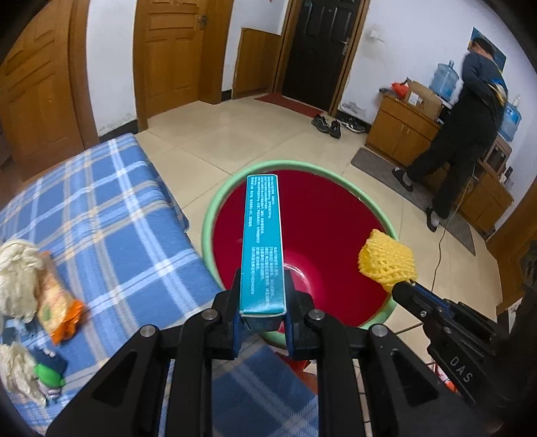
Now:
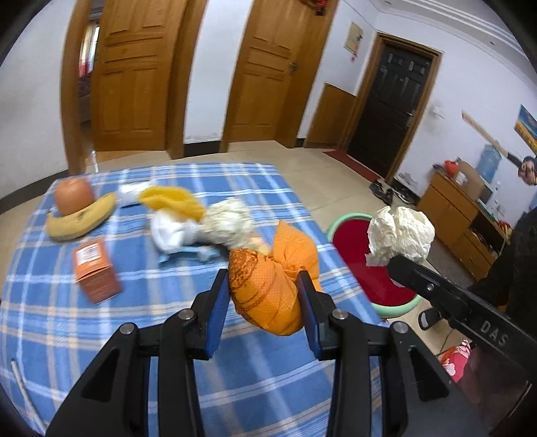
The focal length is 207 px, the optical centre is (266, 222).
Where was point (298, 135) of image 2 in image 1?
[222, 88]
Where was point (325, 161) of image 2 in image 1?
[258, 107]
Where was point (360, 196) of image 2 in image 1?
[302, 134]
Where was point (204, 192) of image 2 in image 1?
[35, 219]
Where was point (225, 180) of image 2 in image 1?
[62, 186]
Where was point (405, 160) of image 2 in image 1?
[347, 90]
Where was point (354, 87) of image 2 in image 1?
[277, 26]
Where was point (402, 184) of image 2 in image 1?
[348, 114]
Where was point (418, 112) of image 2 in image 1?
[353, 39]
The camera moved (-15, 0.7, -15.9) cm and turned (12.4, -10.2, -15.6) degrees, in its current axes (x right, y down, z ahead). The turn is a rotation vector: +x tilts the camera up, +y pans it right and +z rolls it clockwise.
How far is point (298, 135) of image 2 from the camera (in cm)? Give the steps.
In image 1: (222, 88)
Lens distortion: too large to triangulate
Depth by eye ≈ 227.5 cm
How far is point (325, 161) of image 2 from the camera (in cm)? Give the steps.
In image 1: (258, 107)
Lens distortion: too large to triangulate
Depth by eye ≈ 227.0 cm
